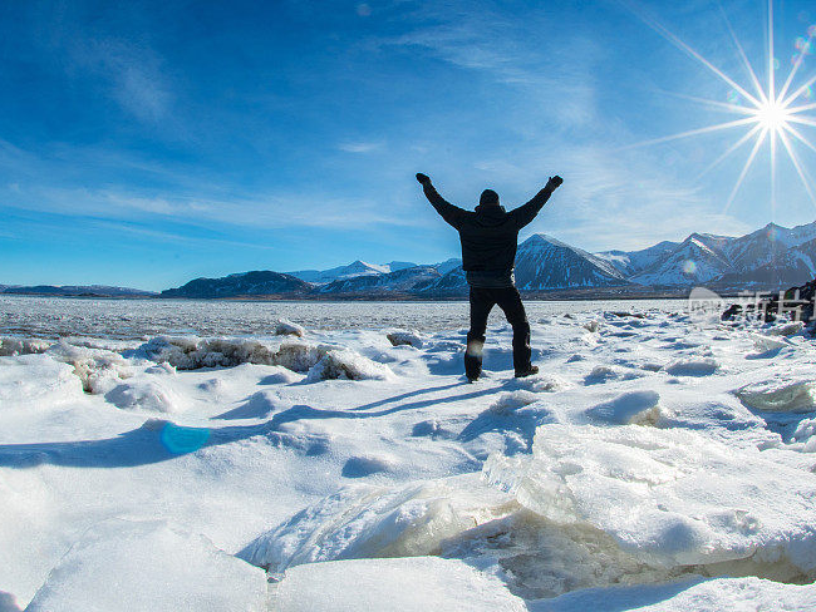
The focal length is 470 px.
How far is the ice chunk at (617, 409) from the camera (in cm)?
225.2
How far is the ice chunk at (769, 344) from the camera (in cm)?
471.3
